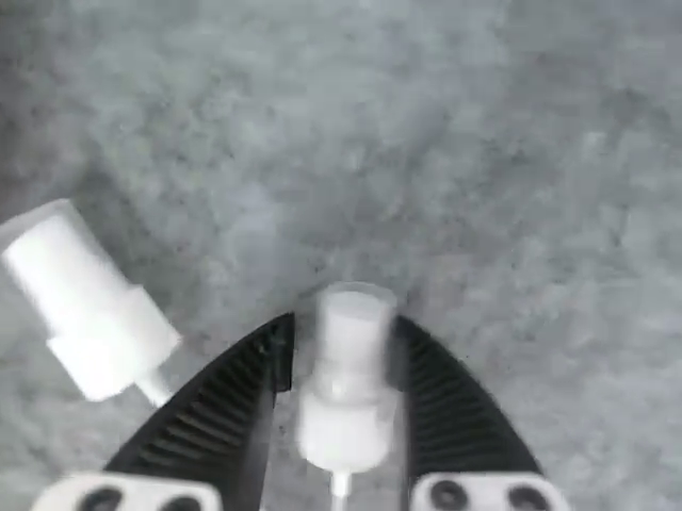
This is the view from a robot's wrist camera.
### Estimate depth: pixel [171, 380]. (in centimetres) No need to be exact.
13cm.

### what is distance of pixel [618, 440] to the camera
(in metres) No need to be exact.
0.15m.

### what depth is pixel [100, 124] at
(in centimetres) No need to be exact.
11cm.

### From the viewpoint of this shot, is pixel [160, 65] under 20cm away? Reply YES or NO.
YES.

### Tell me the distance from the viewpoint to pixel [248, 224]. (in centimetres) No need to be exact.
12cm.

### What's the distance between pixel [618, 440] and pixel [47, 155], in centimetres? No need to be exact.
17cm.

